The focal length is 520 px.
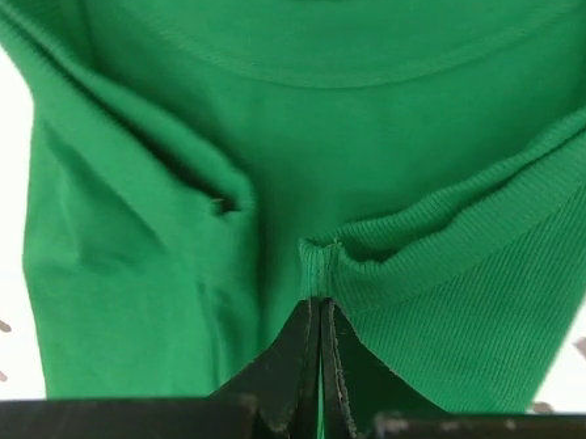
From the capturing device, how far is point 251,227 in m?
0.158

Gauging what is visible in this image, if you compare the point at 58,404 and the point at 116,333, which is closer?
the point at 58,404

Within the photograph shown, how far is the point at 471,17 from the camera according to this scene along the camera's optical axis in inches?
5.38

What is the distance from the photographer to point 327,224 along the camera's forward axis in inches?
6.57

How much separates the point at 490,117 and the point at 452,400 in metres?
0.095

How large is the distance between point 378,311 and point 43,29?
12.6 cm

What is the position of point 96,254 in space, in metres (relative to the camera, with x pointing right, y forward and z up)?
(-0.066, 0.178, -0.012)

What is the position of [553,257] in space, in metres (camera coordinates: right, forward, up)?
(0.078, 0.148, -0.011)

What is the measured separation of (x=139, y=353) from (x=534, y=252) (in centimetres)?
14.6

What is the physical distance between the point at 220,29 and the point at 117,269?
0.088m

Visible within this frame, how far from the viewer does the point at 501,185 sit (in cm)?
14.4

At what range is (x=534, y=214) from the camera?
0.469 feet

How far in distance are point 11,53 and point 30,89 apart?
11 mm

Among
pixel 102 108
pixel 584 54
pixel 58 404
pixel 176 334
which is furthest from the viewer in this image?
pixel 176 334

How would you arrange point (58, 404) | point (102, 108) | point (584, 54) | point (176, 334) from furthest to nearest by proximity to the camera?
point (176, 334)
point (102, 108)
point (584, 54)
point (58, 404)

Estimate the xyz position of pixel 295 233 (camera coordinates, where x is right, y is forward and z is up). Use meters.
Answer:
(0.001, 0.170, -0.005)

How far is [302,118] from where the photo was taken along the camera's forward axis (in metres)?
0.158

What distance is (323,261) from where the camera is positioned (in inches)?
5.89

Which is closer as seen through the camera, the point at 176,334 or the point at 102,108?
the point at 102,108

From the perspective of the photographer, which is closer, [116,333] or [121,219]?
[121,219]

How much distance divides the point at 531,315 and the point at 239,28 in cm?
12.4

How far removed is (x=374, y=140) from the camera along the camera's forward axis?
155 millimetres

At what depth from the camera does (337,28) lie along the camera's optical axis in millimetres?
147
